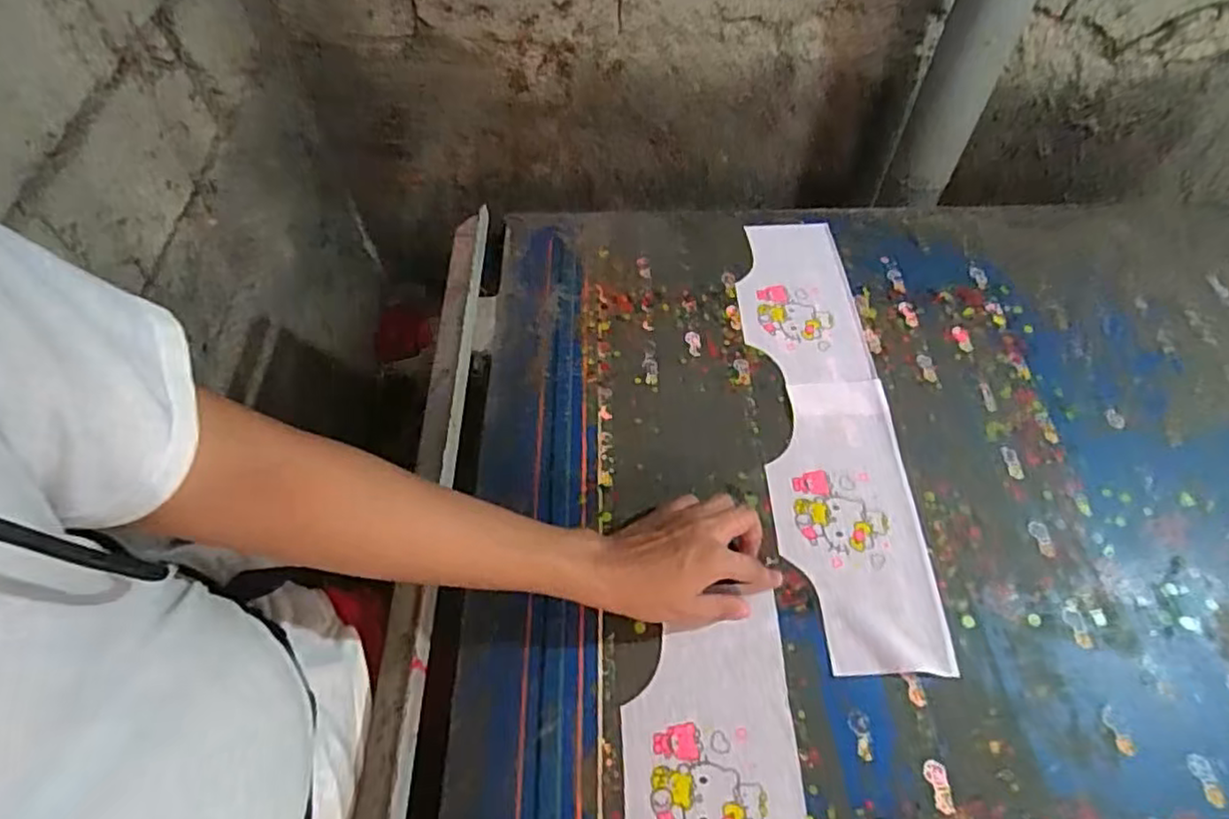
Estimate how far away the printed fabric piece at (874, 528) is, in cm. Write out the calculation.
Edges: (809, 384), (886, 674)
Physical size ≈ 28.3 cm
Size in pixels = sqrt((886 - 809)^2 + (674 - 384)^2) = 300 px
Focal length ≈ 660 px
Distance = focal length * physical size / size in pixels = 660 * 28.3 / 300 = 62.3 cm
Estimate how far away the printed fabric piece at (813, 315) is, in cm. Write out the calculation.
Edges: (771, 225), (818, 383)
Physical size ≈ 19.1 cm
Size in pixels = sqrt((818 - 771)^2 + (383 - 225)^2) = 165 px
Distance = focal length * physical size / size in pixels = 660 * 19.1 / 165 = 76.4 cm
